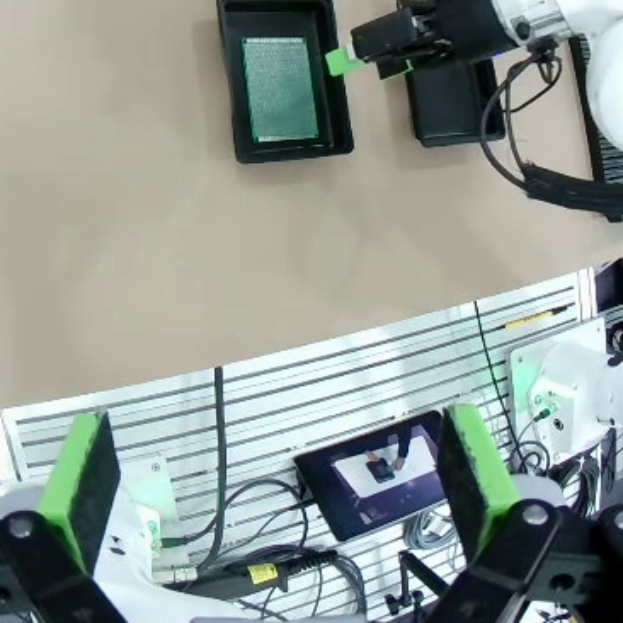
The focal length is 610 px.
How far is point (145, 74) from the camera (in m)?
0.629
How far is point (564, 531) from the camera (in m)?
0.093
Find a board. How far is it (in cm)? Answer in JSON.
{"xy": [285, 91], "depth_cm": 68.5}
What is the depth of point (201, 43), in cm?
65.1
